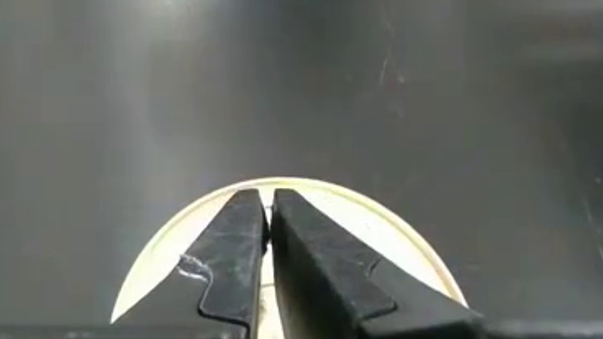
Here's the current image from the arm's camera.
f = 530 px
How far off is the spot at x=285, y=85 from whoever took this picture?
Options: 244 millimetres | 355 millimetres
244 millimetres
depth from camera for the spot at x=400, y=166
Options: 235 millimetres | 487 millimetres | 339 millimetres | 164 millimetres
235 millimetres
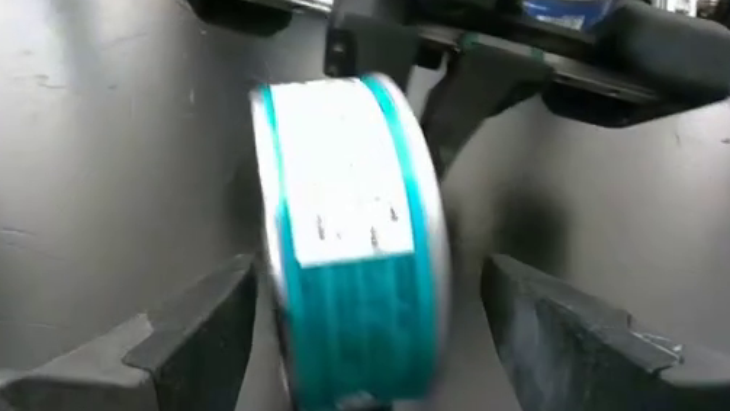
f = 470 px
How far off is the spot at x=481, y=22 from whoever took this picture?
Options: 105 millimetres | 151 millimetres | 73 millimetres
151 millimetres
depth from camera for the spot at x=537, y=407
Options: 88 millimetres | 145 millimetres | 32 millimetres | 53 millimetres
88 millimetres
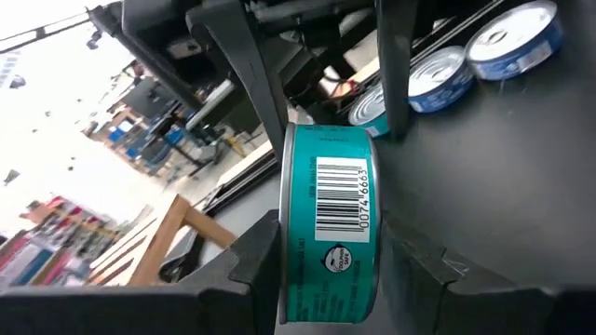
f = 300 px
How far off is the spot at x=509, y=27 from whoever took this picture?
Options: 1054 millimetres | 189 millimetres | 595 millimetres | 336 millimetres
336 millimetres
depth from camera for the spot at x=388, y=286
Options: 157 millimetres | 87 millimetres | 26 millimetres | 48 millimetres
87 millimetres
